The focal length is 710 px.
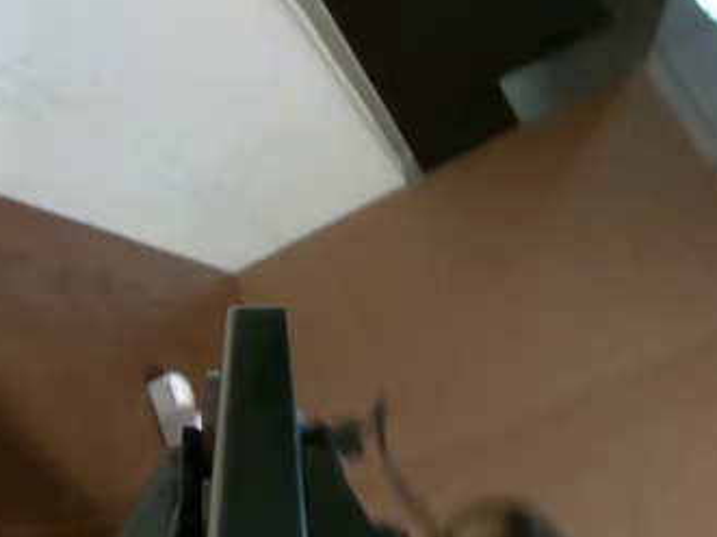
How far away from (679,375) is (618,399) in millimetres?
88

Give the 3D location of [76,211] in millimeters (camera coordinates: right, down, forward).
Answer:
(-336, -68, 801)

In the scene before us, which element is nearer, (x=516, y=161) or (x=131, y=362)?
(x=131, y=362)

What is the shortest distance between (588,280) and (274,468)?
111.0cm

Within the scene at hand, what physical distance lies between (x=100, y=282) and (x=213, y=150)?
0.212 metres

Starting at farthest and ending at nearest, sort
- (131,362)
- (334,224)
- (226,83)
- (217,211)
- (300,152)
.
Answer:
(334,224)
(217,211)
(300,152)
(131,362)
(226,83)

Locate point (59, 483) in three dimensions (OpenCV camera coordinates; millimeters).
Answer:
(-266, 192, 603)

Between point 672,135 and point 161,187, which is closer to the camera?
point 161,187

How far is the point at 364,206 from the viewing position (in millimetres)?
1250

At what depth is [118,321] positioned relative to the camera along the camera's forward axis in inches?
32.35

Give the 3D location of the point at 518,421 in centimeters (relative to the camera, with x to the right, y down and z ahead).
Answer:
(24.0, 23.3, 113.2)

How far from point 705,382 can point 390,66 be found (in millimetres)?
630

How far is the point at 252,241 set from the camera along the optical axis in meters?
1.163

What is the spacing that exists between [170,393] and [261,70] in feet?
1.273

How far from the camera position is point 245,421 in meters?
0.081

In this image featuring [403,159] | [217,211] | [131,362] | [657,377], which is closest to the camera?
[131,362]

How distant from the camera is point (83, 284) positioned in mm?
781

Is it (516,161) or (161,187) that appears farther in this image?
(516,161)

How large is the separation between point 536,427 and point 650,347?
0.204 metres

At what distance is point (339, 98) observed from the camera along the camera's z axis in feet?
2.669

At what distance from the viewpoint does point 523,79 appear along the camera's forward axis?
3.742ft

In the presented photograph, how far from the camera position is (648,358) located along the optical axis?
1.092 m

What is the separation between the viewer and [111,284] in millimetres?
849
